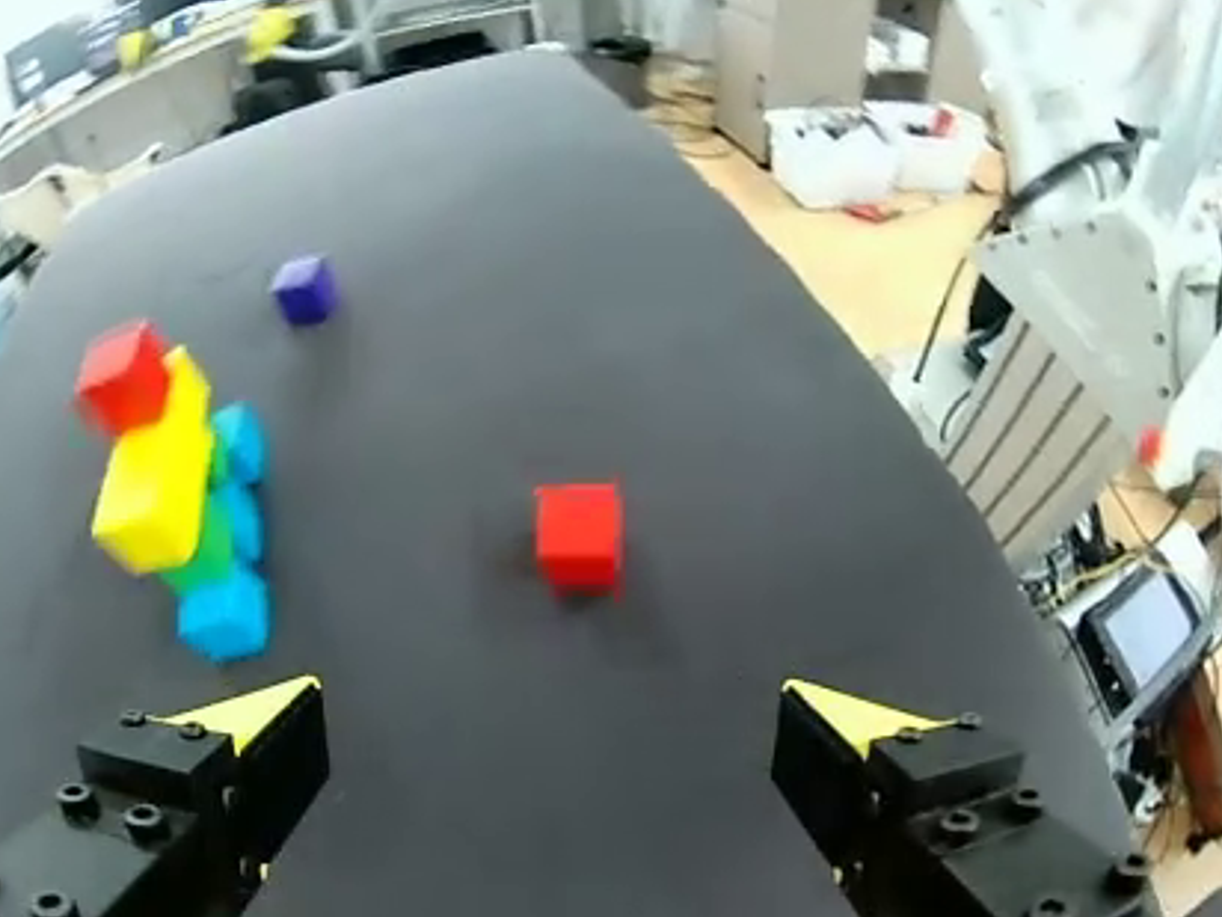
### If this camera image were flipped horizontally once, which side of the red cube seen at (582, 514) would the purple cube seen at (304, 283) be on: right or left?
right

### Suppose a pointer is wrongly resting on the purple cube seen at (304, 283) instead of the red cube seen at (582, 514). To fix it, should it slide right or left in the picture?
right

